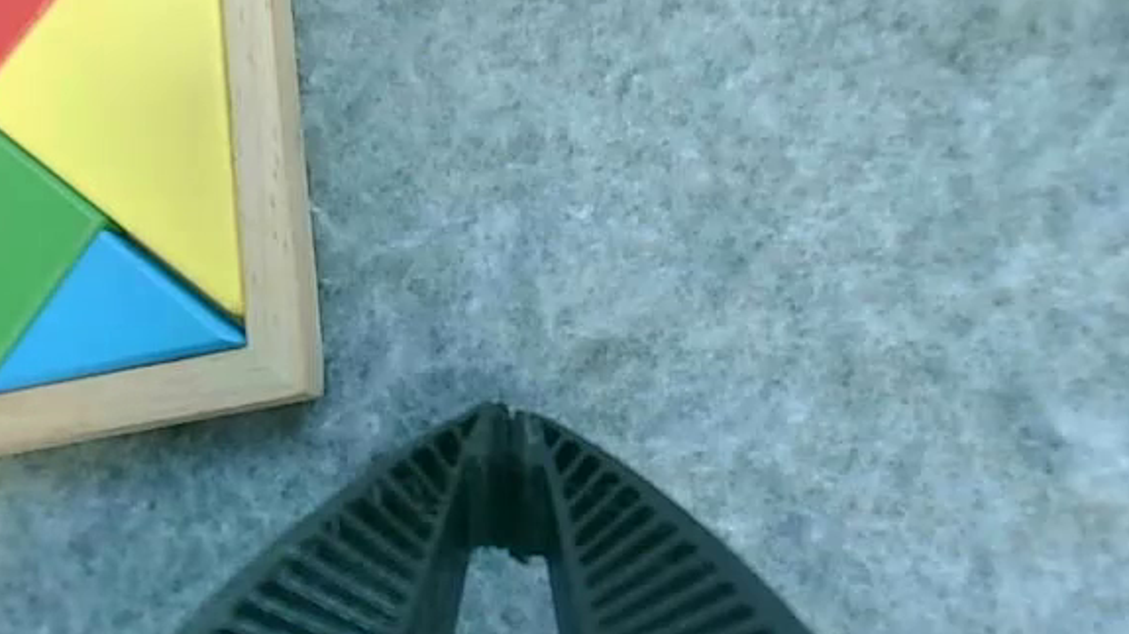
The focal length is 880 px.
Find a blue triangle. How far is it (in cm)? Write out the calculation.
Location: (118, 313)
Opposite edges: (92, 242), (116, 369)
Span in the image = √((116 - 92)² + (369 - 242)²) = 129 px
Physical span ≈ 2.3 cm
Depth = focal length · physical span / span in the image = 880 · 2.3 / 129 = 15.7 cm
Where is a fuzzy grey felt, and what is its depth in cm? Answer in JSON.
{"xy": [737, 116], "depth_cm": 15.1}
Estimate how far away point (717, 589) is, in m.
0.09
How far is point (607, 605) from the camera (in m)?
0.09
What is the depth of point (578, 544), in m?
0.10
